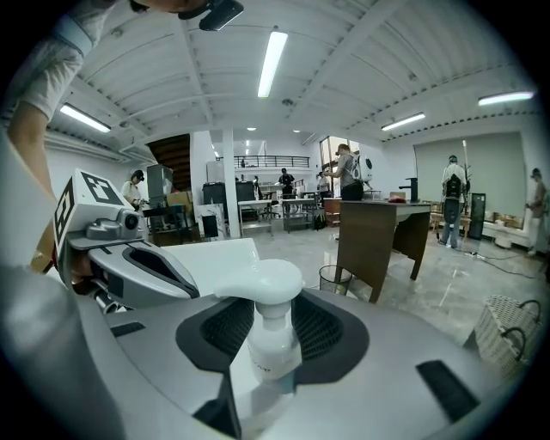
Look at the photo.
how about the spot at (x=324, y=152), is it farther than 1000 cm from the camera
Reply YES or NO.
NO.
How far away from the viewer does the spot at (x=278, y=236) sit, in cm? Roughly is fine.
It's roughly 280 cm from the lens.
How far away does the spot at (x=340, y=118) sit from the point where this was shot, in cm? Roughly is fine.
Somewhere near 260 cm.
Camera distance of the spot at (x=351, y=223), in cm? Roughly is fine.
Roughly 87 cm.
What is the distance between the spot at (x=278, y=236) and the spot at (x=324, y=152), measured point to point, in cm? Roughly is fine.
About 510 cm.
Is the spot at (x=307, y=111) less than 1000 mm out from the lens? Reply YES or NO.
NO.
